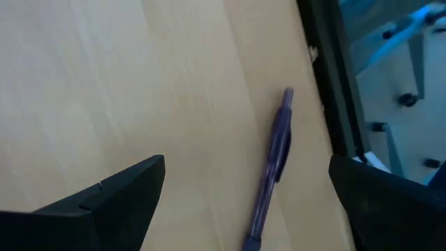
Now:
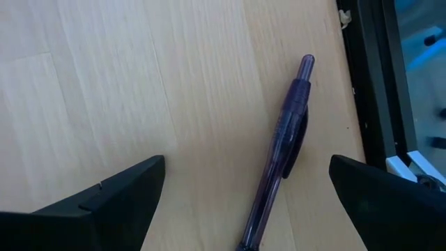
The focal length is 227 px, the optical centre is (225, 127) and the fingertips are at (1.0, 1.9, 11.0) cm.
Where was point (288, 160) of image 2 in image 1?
[279, 168]
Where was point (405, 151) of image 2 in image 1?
[363, 153]
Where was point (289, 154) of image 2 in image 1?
[277, 162]
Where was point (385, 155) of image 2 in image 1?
[348, 156]
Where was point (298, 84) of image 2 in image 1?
[283, 110]
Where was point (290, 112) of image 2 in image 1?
[278, 132]
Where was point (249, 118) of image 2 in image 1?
[243, 130]
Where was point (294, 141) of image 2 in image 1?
[280, 152]
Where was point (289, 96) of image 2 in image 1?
[276, 120]
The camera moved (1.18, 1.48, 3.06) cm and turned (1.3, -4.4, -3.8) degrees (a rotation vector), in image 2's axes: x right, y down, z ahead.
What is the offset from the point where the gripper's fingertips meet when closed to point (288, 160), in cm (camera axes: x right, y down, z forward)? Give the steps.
Same point in image 1: (279, 168)
Lens distortion: small
With the camera's turn undone = (279, 168) rotated by (-1.3, 4.4, 3.8) degrees = (295, 178)
Disparity in y = 178 − 160 = 18 px
Pixels from centre = 178 − 127 = 51 px
Depth = (focal length × move down − pixels from centre × move ahead) / disparity = (227 × 1.48 − 51 × 3.06) / 18 = (335.96 − 156.06) / 18 = 179.9 / 18 = 10.0 cm
Right of the camera = (x − centre x) × depth / focal length = (288 − 225) × 10.0 / 227 = 2.8 cm
Down from the camera = (y − centre y) × depth / focal length = (160 − 127) × 10.0 / 227 = 1.5 cm
From the fingertips = (right, down, depth) − fingertips = (2.8, 1.5, 10.0) − (1.0, 1.9, 11.0) = (1.8, -0.4, -1.0) cm
Between the fingers? yes
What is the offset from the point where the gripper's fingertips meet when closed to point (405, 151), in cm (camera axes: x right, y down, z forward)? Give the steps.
Same point in image 1: (363, 153)
Lens distortion: small
With the camera's turn undone = (363, 153) rotated by (-1.3, 4.4, 3.8) degrees = (386, 170)
Disparity in x = 386 − 405 = -19 px
Pixels from centre = 386 − 225 = 161 px
Depth = (focal length × move right − pixels from centre × move ahead) / disparity = (227 × 1.18 − 161 × 3.06) / (-19) = (267.86 − 492.66) / (-19) = -224.8 / (-19) = 11.8 cm
Right of the camera ≈ 9.6 cm
Down from the camera ≈ 1.3 cm
From the fingertips = (right, down, depth) − fingertips = (9.6, 1.3, 11.8) − (1.0, 1.9, 11.0) = (8.6, -0.6, 0.8) cm
Between the fingers? no
